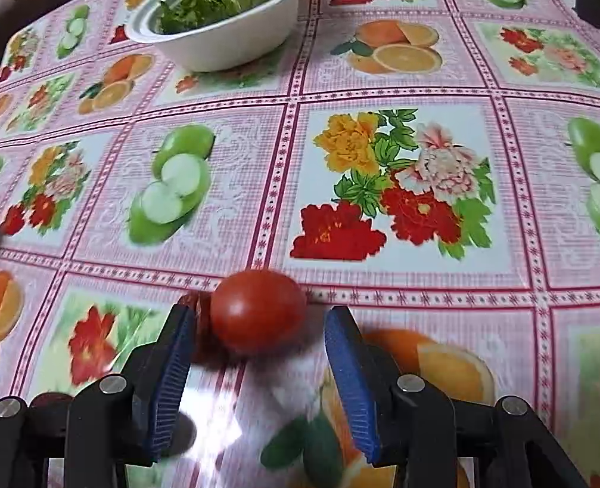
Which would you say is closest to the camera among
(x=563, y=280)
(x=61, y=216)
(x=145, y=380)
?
(x=145, y=380)

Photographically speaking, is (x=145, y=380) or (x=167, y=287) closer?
(x=145, y=380)

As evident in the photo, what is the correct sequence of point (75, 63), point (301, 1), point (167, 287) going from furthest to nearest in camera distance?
point (75, 63)
point (301, 1)
point (167, 287)

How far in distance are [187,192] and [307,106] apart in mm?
87

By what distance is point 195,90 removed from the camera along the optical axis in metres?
0.24

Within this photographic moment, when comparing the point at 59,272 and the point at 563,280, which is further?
the point at 59,272

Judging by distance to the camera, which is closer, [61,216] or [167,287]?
[167,287]

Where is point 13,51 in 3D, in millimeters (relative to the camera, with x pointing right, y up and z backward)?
(-424, 286, -367)

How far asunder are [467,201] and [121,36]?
14.95 inches

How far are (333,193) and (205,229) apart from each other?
0.07 metres

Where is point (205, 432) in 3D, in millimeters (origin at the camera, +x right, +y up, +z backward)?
(-34, -74, -126)

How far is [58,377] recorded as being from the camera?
147 mm

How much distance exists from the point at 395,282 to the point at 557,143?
12.3cm

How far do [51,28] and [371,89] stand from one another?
1.490ft

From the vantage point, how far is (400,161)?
174 mm

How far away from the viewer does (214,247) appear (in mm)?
171

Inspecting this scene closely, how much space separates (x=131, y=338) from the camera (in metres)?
0.15

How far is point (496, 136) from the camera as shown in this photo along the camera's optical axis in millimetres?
168

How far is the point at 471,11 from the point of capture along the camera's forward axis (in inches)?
9.45

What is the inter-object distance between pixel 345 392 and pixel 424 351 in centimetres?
4.9

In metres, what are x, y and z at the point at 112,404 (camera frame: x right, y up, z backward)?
(-0.040, -0.036, -0.067)

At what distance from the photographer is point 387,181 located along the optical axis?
17.0 centimetres

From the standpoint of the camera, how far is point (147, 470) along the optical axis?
119 mm
